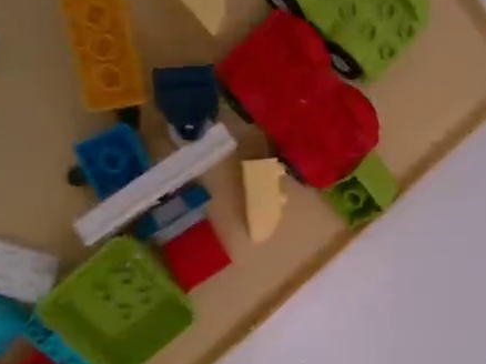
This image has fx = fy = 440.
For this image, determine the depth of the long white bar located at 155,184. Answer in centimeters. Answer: About 23.2 centimeters.
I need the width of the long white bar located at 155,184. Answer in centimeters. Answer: About 1.7 centimeters.
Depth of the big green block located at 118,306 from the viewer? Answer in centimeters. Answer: About 24.5 centimeters.
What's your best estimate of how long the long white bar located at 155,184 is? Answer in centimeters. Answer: About 9.8 centimeters.
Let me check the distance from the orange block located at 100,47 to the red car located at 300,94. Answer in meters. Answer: About 0.111 meters.
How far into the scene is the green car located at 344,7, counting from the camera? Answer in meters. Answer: About 0.242 meters.
